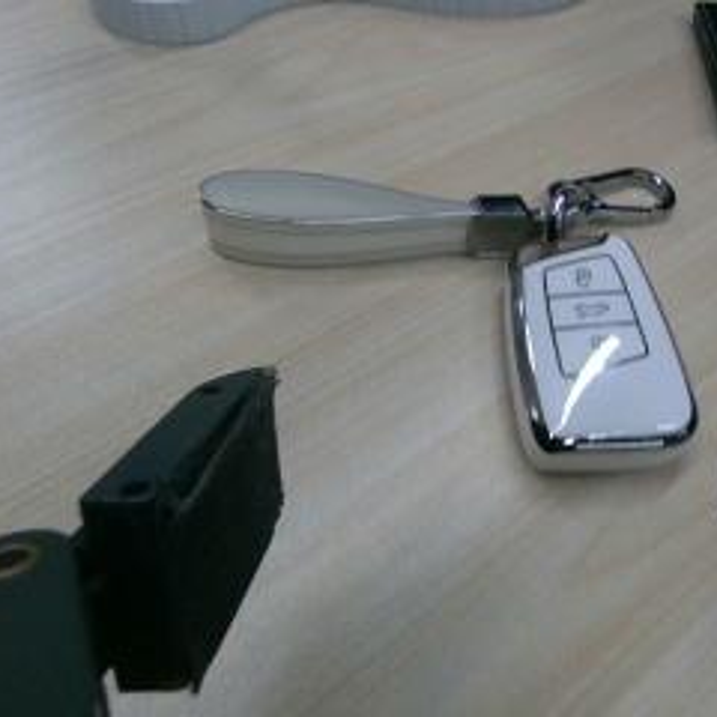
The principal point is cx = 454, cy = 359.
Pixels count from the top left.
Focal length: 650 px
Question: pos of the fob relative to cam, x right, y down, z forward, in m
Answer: 0.033, 0.007, 0.147

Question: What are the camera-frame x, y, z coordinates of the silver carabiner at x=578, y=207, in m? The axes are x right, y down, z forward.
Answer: 0.037, -0.046, 0.196

